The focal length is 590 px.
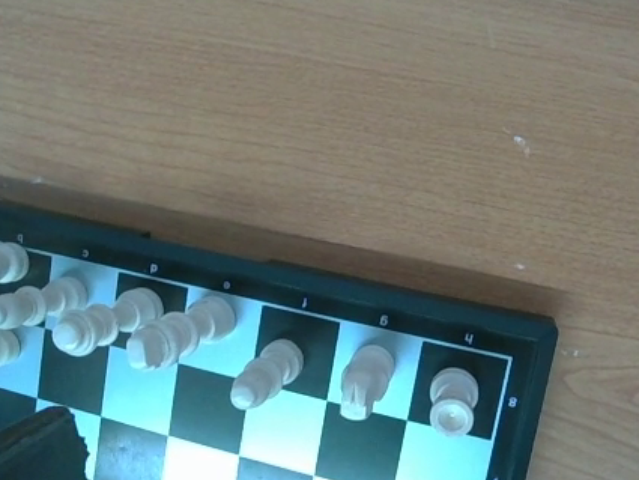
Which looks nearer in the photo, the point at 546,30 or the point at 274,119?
the point at 546,30

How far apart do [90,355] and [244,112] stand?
0.120 meters

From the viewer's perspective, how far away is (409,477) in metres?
0.221

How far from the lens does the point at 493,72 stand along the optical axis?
0.708 ft

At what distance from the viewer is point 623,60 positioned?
20.3cm

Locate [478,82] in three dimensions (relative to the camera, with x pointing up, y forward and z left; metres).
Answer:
(0.059, 0.218, -0.060)

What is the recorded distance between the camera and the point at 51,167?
0.270 metres

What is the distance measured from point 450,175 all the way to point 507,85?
0.039 metres

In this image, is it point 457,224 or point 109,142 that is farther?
point 109,142

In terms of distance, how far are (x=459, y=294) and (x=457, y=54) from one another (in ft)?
0.299

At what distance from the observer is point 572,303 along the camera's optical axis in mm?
215

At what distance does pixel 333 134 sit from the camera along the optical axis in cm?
23.4

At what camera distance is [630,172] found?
0.675 feet

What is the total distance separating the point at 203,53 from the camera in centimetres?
24.6

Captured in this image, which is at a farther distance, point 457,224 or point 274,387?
point 457,224

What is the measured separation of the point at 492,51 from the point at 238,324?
0.142 m

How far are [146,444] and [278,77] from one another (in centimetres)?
16.1

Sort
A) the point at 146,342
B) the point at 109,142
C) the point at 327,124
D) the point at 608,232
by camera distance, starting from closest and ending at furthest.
the point at 146,342 → the point at 608,232 → the point at 327,124 → the point at 109,142

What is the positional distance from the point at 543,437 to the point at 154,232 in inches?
7.11

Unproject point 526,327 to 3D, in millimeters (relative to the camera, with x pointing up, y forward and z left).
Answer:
(-31, 206, -74)

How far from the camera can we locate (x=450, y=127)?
22.2cm

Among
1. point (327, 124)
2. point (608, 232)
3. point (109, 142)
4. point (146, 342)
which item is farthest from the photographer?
point (109, 142)

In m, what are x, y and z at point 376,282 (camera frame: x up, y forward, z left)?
(-0.017, 0.231, -0.023)
